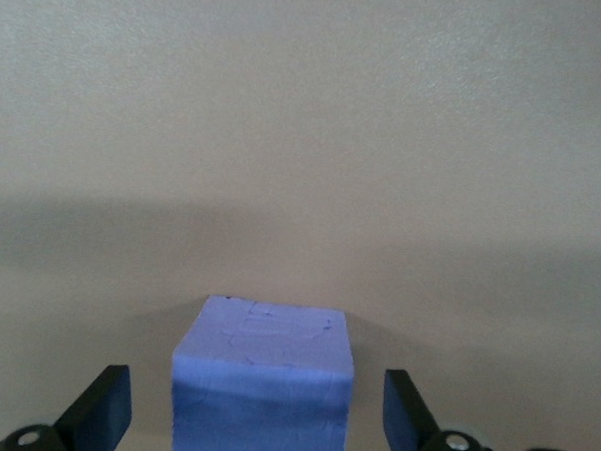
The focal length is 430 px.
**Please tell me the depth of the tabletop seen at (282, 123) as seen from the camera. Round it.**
18 centimeters

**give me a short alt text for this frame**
A blue-purple block sits between two dark gripper fingers on a plain greyish surface.

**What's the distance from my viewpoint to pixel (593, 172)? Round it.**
18 centimeters

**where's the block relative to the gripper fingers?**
The block is between the two black gripper fingers.

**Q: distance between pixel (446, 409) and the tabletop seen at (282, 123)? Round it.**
15 centimeters

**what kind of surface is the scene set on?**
It's a plain, smooth greyish-beige surface with soft shadows across it.

